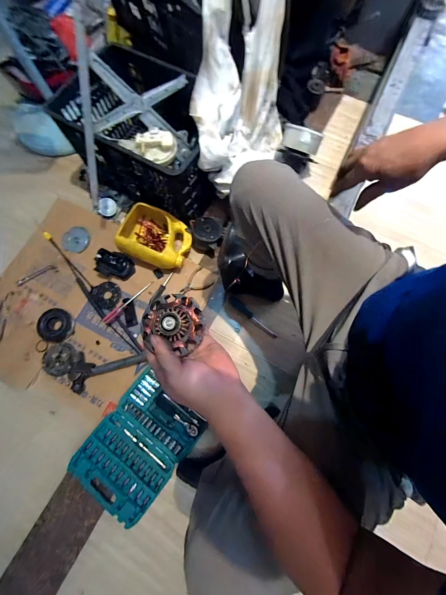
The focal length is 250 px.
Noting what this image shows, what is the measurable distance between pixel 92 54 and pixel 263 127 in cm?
59.9

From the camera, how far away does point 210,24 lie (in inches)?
25.72

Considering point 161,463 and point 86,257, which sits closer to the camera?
point 161,463

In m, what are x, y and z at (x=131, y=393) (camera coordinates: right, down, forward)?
(-0.282, 0.296, 0.760)

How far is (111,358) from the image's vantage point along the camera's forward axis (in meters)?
0.805

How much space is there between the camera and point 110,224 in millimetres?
924

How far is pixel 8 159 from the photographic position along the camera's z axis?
42.24 inches

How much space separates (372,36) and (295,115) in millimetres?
559

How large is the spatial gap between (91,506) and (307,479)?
772 mm

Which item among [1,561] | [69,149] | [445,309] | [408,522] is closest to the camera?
[445,309]

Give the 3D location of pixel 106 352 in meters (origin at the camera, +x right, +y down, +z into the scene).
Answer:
(-0.383, 0.182, 0.814)

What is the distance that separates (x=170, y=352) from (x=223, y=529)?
0.781ft

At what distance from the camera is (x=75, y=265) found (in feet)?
2.889

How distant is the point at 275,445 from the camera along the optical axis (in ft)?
0.916

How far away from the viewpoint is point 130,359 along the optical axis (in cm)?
78.6

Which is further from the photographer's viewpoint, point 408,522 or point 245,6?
point 245,6

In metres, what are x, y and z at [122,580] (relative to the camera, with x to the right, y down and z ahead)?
(-0.268, 0.752, 0.657)

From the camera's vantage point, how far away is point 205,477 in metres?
0.394

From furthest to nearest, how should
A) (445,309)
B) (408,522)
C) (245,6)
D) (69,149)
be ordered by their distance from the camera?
(69,149) → (245,6) → (408,522) → (445,309)

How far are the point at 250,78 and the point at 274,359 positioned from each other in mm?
888

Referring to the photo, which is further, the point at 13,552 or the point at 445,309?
the point at 13,552

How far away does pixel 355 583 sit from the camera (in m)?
0.219

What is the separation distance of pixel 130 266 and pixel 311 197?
1.996 feet
